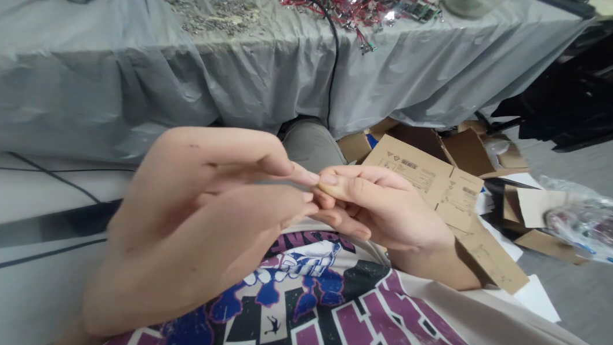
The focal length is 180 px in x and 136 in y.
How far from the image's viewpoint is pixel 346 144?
31.67 inches

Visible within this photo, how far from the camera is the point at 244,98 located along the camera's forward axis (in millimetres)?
392

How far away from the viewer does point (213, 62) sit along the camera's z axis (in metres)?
0.276

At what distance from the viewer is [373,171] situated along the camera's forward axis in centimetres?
15.0

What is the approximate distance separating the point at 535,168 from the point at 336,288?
1.999 m

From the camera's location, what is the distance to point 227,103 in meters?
0.403

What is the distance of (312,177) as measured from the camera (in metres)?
0.118

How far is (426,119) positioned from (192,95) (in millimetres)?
901

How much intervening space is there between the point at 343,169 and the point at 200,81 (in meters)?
0.365

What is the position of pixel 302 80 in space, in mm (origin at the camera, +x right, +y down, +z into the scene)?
(-7, -244, 354)

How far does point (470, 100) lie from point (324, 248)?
0.860 m

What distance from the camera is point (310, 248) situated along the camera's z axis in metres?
0.250

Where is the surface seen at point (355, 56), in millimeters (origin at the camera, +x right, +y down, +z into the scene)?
(93, -288, 327)

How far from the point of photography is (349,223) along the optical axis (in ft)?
0.467

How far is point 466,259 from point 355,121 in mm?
760

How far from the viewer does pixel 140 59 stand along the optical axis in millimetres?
238

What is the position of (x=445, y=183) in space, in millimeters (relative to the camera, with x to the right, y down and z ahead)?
(597, 59, 767)
